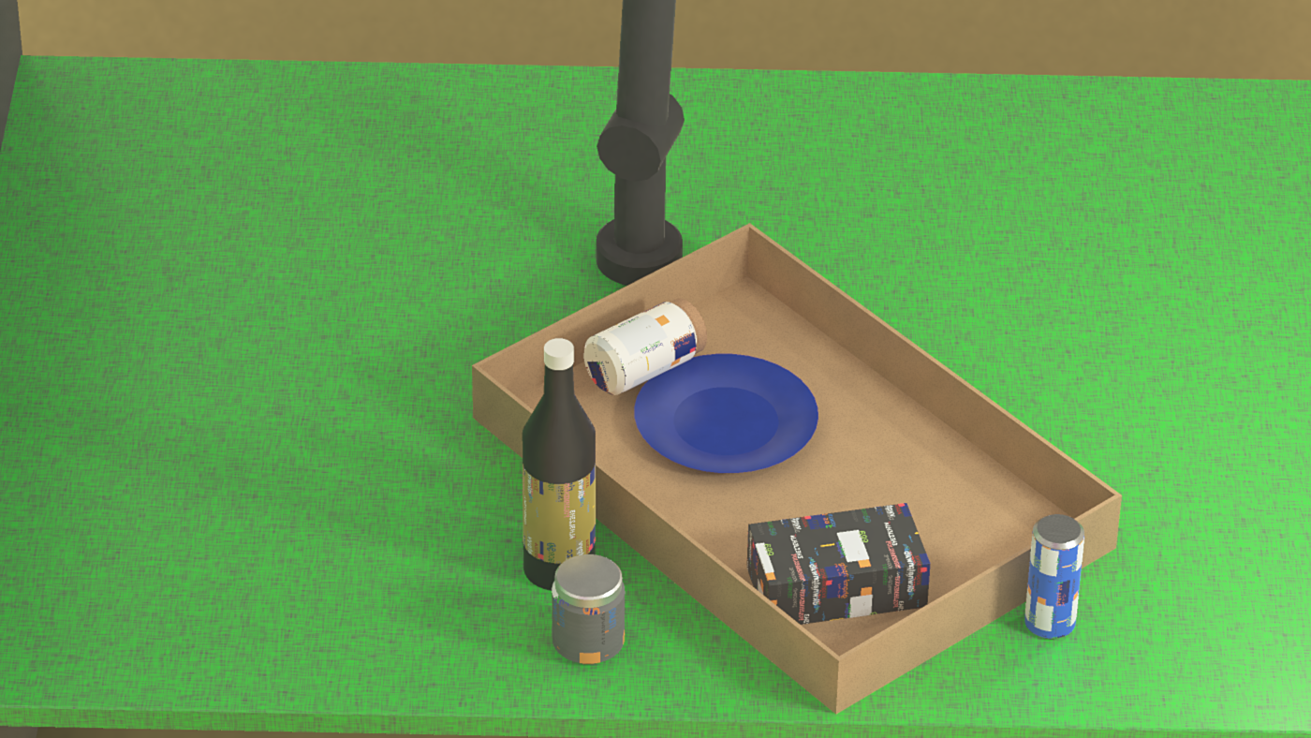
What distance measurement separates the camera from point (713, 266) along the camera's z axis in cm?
500.5

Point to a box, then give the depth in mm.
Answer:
(840,564), 4591 mm

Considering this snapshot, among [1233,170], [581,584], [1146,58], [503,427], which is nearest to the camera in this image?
[581,584]

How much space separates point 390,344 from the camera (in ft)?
16.28

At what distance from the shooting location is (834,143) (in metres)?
5.26

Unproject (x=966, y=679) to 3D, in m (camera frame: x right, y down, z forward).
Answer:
(0.321, 0.320, 4.557)

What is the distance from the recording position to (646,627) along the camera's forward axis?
4611 millimetres

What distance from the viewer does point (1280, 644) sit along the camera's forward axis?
460.3cm

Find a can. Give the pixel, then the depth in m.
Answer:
[1054, 576], 4.543 m

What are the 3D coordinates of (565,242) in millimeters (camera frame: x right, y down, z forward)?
(-104, -147, 5107)

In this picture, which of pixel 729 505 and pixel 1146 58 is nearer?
pixel 729 505

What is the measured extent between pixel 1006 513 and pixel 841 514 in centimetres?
20.7

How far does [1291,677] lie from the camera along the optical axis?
14.978 ft

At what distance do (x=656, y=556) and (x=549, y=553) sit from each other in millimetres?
125

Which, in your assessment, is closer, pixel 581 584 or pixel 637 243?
pixel 581 584

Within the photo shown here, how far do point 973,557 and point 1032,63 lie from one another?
2189mm

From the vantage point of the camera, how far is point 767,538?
462.1cm

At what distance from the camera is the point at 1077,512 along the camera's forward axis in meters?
4.74

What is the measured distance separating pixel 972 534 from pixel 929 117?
749mm
